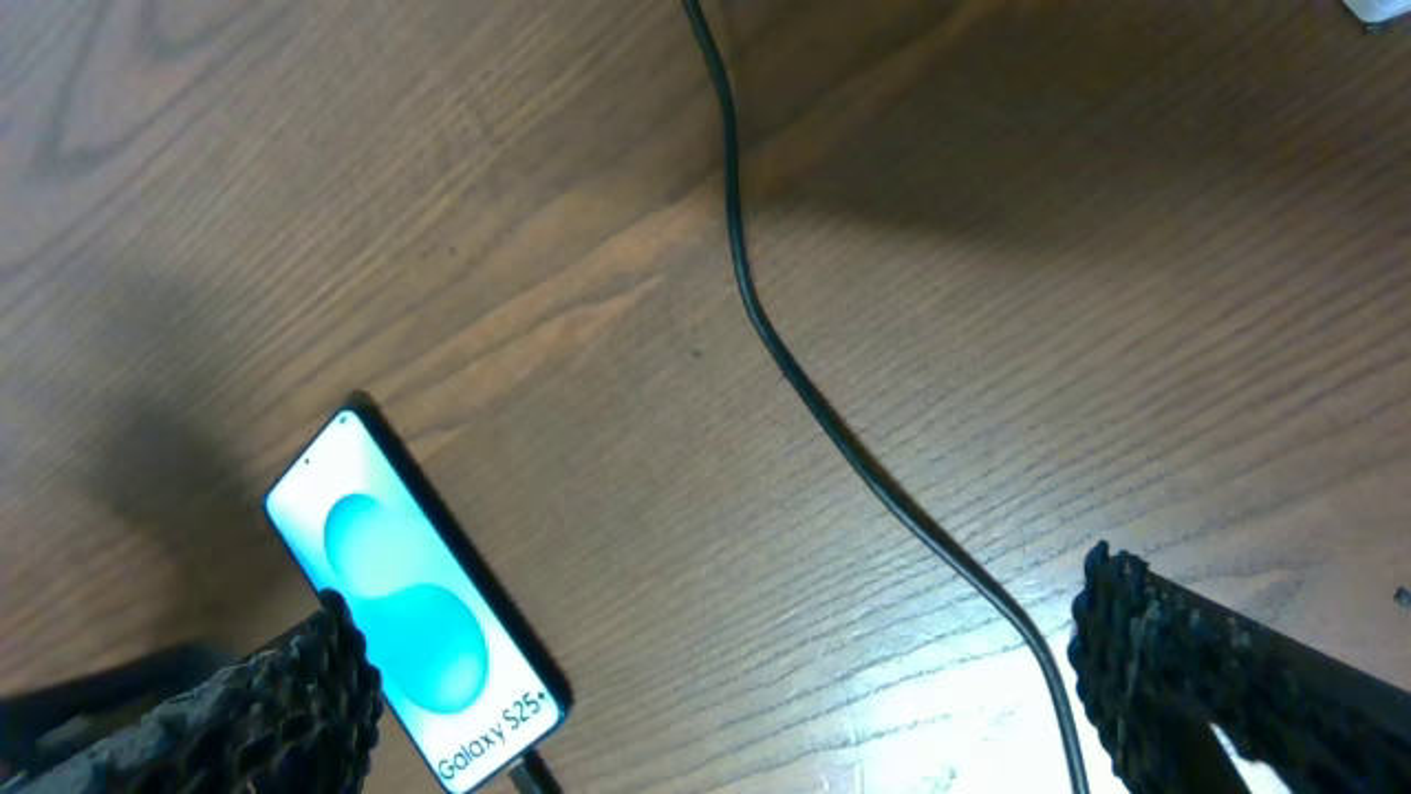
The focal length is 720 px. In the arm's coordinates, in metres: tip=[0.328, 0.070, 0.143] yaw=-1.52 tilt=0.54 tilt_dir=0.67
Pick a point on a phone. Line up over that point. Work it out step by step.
Phone: pixel (360, 517)
Spot straight below the gripper: (852, 500)
Error right in the picture ≈ -0.202 m
Error up in the picture ≈ -0.018 m
Picture right, in the arm's axes = (cos(yaw), sin(yaw)) = (cos(-1.52), sin(-1.52)) = (0.051, -0.999)
Picture up, in the arm's axes = (-sin(yaw), cos(yaw)) = (0.999, 0.051)
Move = error right × picture right + error up × picture up = -0.202 × (0.051, -0.999) + (-0.018) × (0.999, 0.051) = (-0.028, 0.201) m
Target = tip + move = (0.328, 0.070) + (-0.028, 0.201) = (0.300, 0.271) m
Distance to move = √((-0.028)² + 0.201²) = 0.203 m
Lined up already (within 0.02 m)? 0.203 ≥ 0.02, so no
